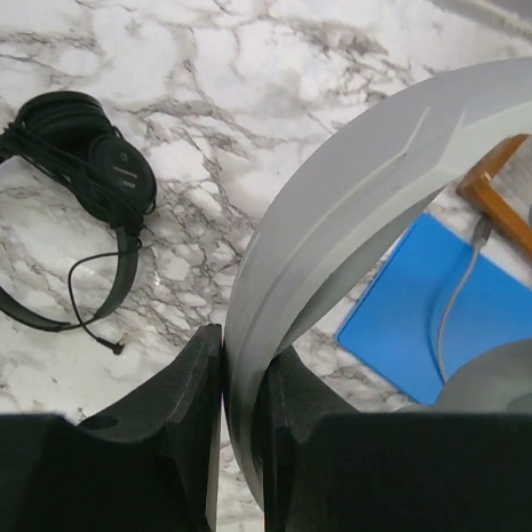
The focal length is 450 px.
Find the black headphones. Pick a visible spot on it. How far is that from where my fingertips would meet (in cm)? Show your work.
Where the fingertips would meet: pixel (244, 337), depth ≈ 14.9 cm
Black headphones: pixel (61, 132), depth ≈ 33.4 cm
Ahead = object depth − fingertip depth = 33.4 − 14.9 = 18.5 cm
Right of the fingertips ≈ -14.6 cm
Down from the fingertips ≈ -13.0 cm
Distance = √(ahead² + right² + down²) = √(18.5² + (-14.6)² + (-13.0)²) = 26.9 cm
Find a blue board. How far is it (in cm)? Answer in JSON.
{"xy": [389, 331], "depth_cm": 42.6}
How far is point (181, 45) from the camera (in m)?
0.422
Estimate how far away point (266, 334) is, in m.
0.106
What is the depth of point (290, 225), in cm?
10.4
